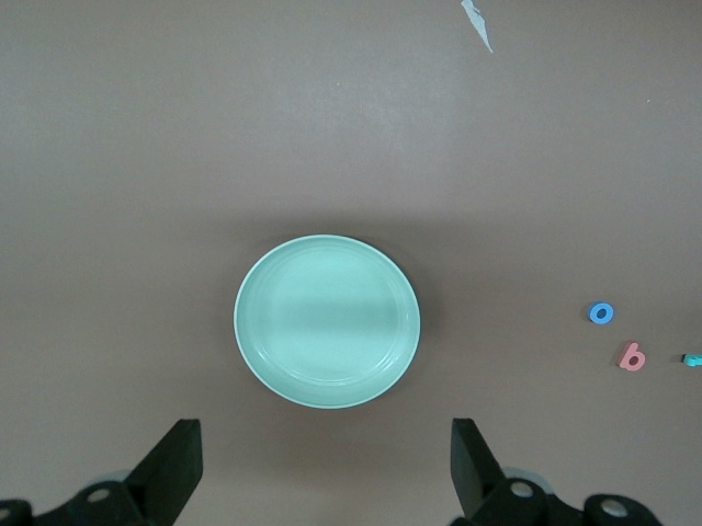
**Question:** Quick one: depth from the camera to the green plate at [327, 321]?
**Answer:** Close to 47.6 cm.

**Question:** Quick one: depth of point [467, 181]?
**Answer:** Close to 43.7 cm.

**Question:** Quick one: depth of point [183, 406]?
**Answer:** Close to 51.1 cm.

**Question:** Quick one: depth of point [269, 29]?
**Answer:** Close to 40.6 cm.

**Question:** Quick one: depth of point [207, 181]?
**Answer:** Close to 44.4 cm.

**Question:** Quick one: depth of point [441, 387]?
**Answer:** Close to 49.6 cm.

